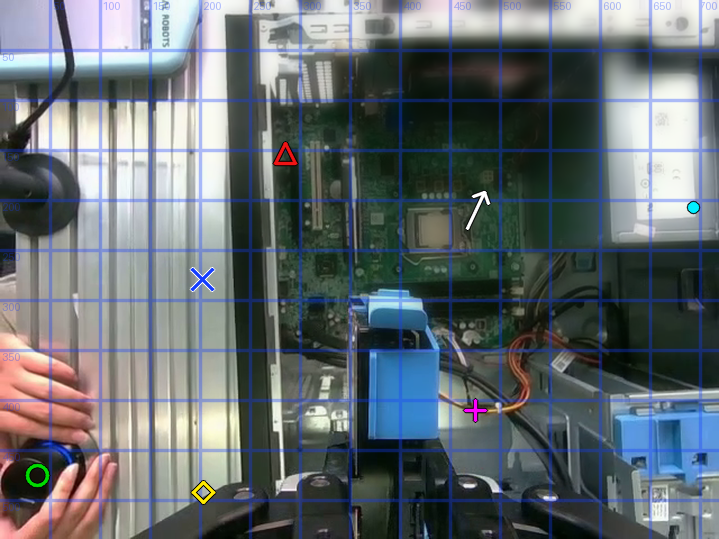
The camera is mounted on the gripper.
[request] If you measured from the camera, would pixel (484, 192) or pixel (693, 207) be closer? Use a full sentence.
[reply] Depth-wise, of pixel (484, 192) and pixel (693, 207), the nearer is pixel (693, 207).
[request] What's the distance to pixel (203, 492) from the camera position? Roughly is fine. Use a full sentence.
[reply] Pixel (203, 492) lies at roughly 45 centimeters from the camera.
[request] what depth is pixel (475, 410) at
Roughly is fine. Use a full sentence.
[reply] Pixel (475, 410) has a depth from the camera of 36 centimeters.
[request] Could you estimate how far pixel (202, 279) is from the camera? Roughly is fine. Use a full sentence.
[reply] In this image, the depth of pixel (202, 279) is roughly 45 centimeters.
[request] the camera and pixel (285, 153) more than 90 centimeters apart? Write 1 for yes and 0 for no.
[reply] 0
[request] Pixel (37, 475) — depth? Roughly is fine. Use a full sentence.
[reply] From where the picture was taken, pixel (37, 475) is about 40 centimeters away.
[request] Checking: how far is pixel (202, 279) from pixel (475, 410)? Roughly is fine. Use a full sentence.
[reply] The vector from pixel (202, 279) to pixel (475, 410) has a length of 29 centimeters.
